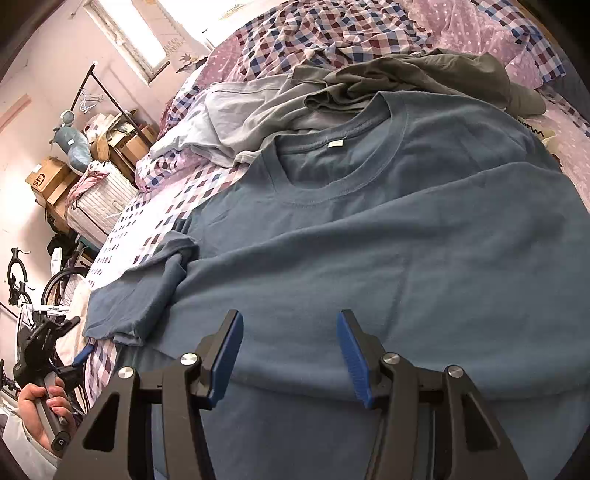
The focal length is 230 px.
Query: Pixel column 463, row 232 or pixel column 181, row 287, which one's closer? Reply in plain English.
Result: Should be pixel column 463, row 232.
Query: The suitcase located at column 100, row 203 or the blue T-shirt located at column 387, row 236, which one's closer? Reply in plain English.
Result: Should be the blue T-shirt.
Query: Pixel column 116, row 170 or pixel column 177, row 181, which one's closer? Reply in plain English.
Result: Should be pixel column 177, row 181.
